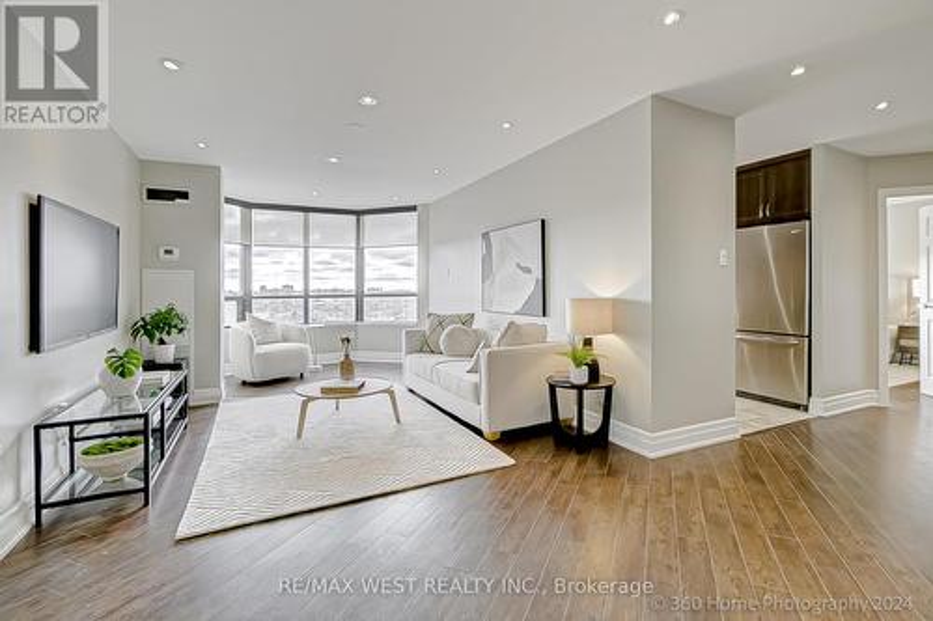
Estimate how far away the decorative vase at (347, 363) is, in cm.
406.6
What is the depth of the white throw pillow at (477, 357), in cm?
412.9
